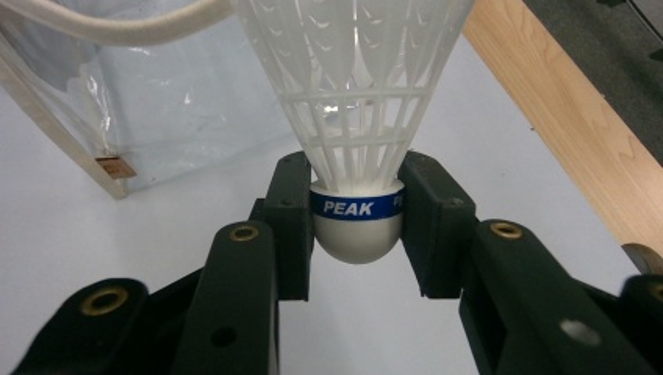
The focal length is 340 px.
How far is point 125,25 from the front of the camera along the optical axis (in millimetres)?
103

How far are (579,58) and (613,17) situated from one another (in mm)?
212

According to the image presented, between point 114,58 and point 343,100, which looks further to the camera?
point 114,58

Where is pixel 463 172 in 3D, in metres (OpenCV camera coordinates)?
(0.118, -0.014, 0.300)

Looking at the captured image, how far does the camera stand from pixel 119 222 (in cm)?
29.1

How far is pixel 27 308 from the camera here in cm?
27.0

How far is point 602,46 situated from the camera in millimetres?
1105

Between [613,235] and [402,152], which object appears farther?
[613,235]

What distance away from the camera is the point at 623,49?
109.9 centimetres

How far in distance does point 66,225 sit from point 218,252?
0.991 ft

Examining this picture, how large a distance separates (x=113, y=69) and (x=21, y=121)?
0.317 ft

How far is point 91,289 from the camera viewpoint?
0.061m

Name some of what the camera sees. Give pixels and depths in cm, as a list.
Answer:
- white plastic shuttlecock (355, 117): 8.4 cm

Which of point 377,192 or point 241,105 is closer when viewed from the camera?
point 377,192

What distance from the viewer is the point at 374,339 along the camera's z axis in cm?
26.1

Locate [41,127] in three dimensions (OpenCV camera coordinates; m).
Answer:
(-0.175, -0.037, 0.204)

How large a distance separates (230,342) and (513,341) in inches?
1.83

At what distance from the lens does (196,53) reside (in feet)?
1.125
